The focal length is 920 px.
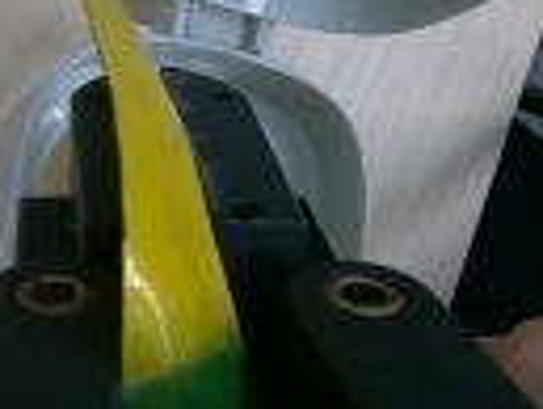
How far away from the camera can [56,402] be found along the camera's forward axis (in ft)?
0.204

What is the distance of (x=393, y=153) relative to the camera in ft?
1.072

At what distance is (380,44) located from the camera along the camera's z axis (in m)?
0.329

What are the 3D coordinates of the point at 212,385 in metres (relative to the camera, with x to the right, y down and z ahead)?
(-0.005, 0.015, 0.078)

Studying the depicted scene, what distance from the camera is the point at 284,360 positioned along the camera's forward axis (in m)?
0.076

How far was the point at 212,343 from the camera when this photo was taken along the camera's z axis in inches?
3.07

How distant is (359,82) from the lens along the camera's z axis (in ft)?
1.063

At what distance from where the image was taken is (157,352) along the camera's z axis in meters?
0.076

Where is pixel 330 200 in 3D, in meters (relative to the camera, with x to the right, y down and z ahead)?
(0.012, -0.001, 0.206)

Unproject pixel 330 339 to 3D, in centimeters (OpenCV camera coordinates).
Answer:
(0.4, 1.0, 7.1)

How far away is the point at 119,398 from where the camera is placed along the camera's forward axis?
0.064m

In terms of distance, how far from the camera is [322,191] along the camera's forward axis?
8.18 inches
